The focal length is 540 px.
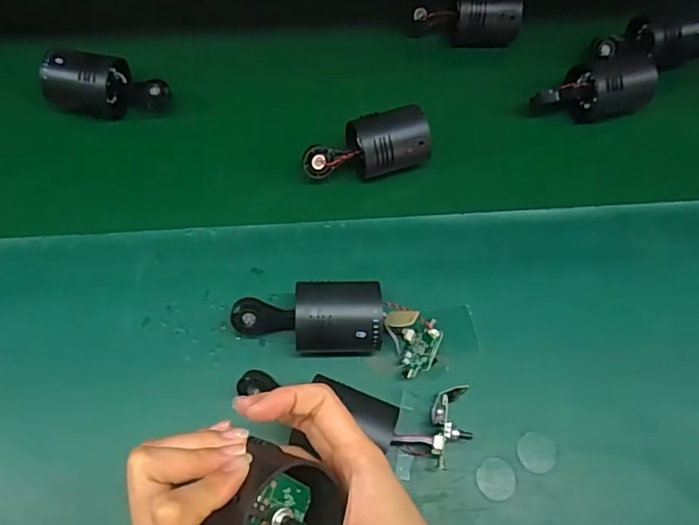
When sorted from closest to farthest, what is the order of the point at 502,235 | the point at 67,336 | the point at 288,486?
the point at 288,486 < the point at 67,336 < the point at 502,235

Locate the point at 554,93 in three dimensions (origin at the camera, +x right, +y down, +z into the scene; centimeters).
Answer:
(20.1, -16.5, 53.5)

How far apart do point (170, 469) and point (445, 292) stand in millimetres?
298

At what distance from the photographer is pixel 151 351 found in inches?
16.89

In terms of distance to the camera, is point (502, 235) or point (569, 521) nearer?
point (569, 521)

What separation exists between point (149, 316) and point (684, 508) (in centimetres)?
43.9

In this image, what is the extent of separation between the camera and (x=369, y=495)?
0.776ft

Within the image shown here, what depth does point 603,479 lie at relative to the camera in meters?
0.41

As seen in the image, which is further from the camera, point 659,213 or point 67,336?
point 659,213

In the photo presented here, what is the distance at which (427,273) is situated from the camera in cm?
46.9

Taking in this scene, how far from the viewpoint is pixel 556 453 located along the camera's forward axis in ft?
1.36

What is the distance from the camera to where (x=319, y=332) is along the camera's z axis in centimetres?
39.6

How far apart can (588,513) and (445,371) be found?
140 millimetres

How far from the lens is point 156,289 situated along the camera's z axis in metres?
0.45

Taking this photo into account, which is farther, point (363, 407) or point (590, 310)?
point (590, 310)

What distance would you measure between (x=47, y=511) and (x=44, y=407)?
0.07m

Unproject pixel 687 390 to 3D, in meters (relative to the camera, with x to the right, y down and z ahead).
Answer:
(0.275, 0.104, 0.449)

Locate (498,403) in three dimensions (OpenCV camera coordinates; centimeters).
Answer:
(11.6, 11.1, 42.6)

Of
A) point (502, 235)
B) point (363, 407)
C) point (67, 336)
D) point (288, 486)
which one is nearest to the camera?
point (288, 486)

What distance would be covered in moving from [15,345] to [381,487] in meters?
0.34

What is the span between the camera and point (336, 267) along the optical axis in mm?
472

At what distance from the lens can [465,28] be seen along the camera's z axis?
0.58m

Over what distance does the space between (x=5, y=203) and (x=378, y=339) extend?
49.3cm
